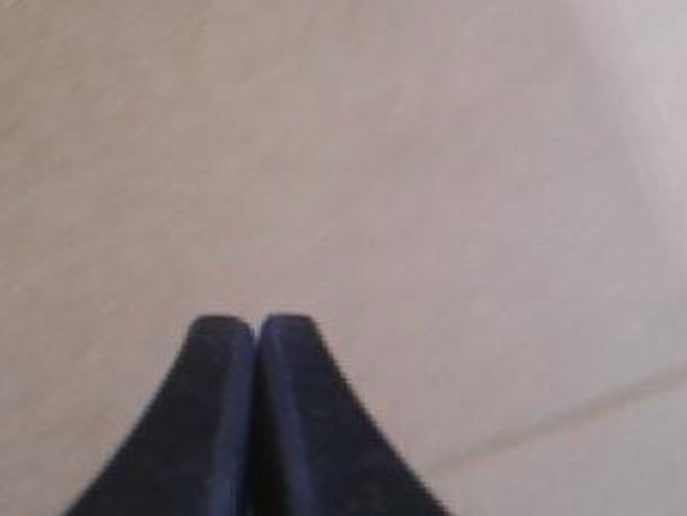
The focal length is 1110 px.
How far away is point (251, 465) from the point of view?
10.3 centimetres

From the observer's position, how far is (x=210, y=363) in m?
0.106

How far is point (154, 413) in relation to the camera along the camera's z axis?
97 mm

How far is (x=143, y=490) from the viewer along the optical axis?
8.6cm

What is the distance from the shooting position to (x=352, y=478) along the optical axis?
0.293 feet

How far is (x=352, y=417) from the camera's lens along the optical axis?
0.098m

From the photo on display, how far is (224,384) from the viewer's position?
4.04 inches

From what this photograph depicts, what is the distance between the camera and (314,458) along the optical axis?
9.2 centimetres

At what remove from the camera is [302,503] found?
0.281 feet
